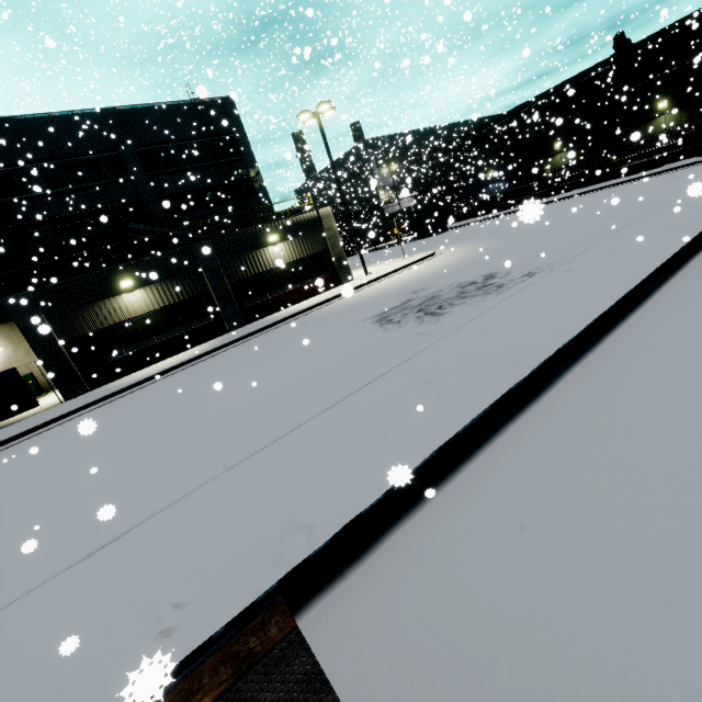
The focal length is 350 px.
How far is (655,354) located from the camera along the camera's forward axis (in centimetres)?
541

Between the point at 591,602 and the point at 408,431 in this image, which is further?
the point at 408,431

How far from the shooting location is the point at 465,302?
35.4ft

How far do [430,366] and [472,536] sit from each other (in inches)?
133

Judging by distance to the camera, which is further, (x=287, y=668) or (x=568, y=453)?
(x=568, y=453)

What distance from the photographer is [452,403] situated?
16.8 ft

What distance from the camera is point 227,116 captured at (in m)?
26.1

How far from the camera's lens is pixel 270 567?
3.39 m

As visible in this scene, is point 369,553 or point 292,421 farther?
point 292,421

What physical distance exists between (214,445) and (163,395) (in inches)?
252

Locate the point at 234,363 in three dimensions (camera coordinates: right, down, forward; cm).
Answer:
(-440, 48, 1322)

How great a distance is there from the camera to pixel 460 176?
173ft

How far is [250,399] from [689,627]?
811cm

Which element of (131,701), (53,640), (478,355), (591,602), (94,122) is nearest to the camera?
(131,701)

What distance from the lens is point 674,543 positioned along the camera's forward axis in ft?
9.45

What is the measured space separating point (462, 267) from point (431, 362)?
1127 cm

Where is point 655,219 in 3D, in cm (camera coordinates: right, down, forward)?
(1009, -434, 1163)

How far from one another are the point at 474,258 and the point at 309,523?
16.8m

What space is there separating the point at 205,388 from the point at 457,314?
8.10 metres

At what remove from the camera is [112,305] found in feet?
55.3

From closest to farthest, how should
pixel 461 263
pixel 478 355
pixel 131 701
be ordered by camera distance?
pixel 131 701, pixel 478 355, pixel 461 263

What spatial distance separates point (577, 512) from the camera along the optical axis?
11.2 ft

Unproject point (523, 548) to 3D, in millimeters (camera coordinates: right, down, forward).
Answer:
(1600, 1833, 3250)
